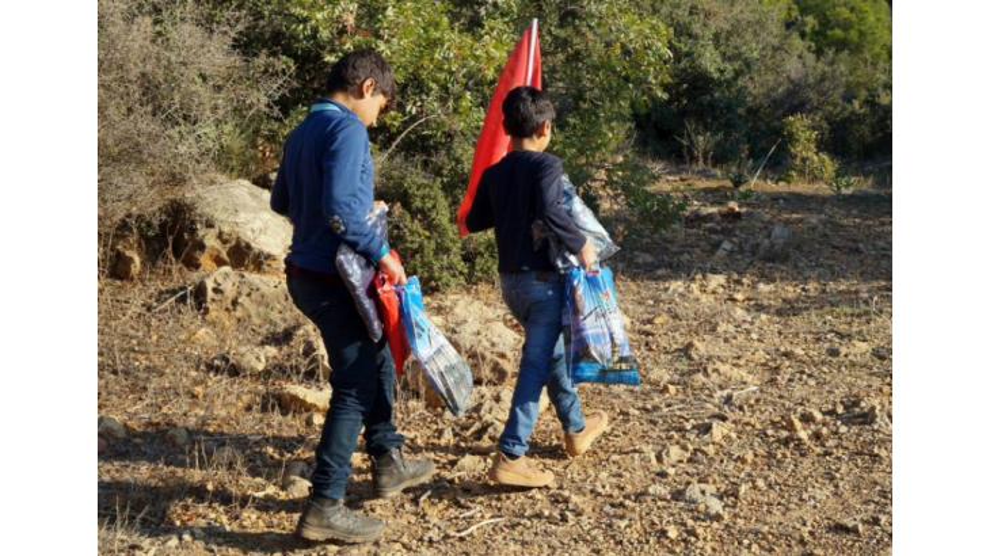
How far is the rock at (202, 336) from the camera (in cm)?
624.2
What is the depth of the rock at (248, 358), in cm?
562.7
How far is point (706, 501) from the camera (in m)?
3.980
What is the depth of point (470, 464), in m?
4.383
